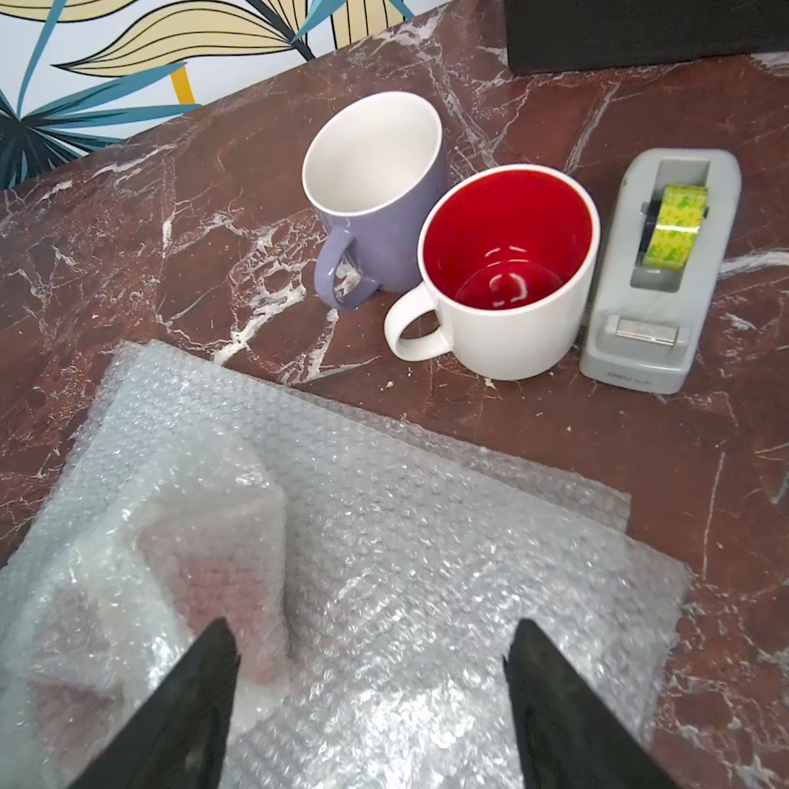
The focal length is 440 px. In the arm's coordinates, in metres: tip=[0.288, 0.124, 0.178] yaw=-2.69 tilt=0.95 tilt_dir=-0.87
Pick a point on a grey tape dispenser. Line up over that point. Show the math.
Grey tape dispenser: pixel (656, 274)
Where the gripper would land: (468, 627)
Error right in the picture ≈ 0.117 m
Error up in the picture ≈ 0.158 m
Picture right, in the arm's axes = (cos(yaw), sin(yaw)) = (cos(-2.69), sin(-2.69)) = (-0.900, -0.436)
Picture up, in the arm's axes = (-sin(yaw), cos(yaw)) = (0.436, -0.900)
Move = error right · picture right + error up · picture up = 0.117 · (-0.900, -0.436) + 0.158 · (0.436, -0.900) = (-0.036, -0.193) m
New position = tip + move = (0.288, 0.124) + (-0.036, -0.193) = (0.252, -0.069) m
Length of the move = √((-0.036)² + (-0.193)²) = 0.196 m
Already lined up (within 0.02 m)? 0.196 ≥ 0.02, so no
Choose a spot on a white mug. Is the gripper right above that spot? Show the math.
White mug: pixel (512, 335)
Where the gripper would land: (468, 627)
Error right in the picture ≈ 0.041 m
Error up in the picture ≈ 0.123 m
Picture right, in the arm's axes = (cos(yaw), sin(yaw)) = (cos(-2.69), sin(-2.69)) = (-0.900, -0.436)
Picture up, in the arm's axes = (-sin(yaw), cos(yaw)) = (0.436, -0.900)
Move = error right · picture right + error up · picture up = 0.041 · (-0.900, -0.436) + 0.123 · (0.436, -0.900) = (0.017, -0.129) m
New position = tip + move = (0.288, 0.124) + (0.017, -0.129) = (0.305, -0.005) m
Length of the move = √(0.017² + (-0.129)²) = 0.130 m
Lined up (within 0.02 m)? 0.130 ≥ 0.02, so no
